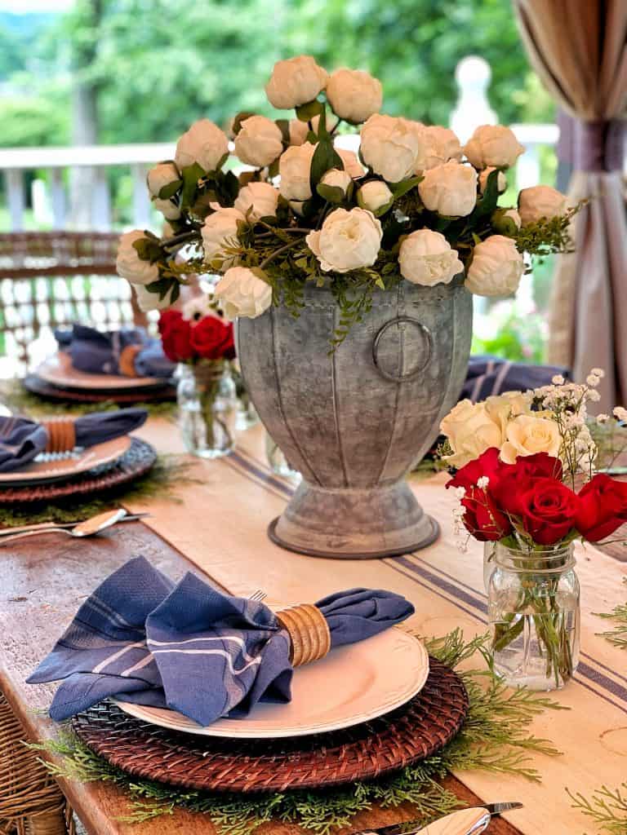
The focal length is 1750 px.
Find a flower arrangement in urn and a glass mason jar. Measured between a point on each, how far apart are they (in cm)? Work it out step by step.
Flower arrangement in urn: pixel (344, 280), depth: about 180.0 cm
Glass mason jar: pixel (534, 616), depth: about 156.9 cm
Gap in the image plane: about 36.1 cm
Depth gap = 180.0 - 156.9 = 23.1 cm
Straight-line distance = sqrt(gap in the image plane^2 + depth gap^2) = sqrt(36.1^2 + 23.1^2) = 42.9 cm
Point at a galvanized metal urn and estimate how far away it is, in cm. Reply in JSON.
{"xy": [357, 412], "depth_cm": 190.3}
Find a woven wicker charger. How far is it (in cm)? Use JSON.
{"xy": [283, 756], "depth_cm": 143.4}
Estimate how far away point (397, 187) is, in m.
1.774
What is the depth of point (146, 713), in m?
1.461
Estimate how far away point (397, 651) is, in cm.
158.9
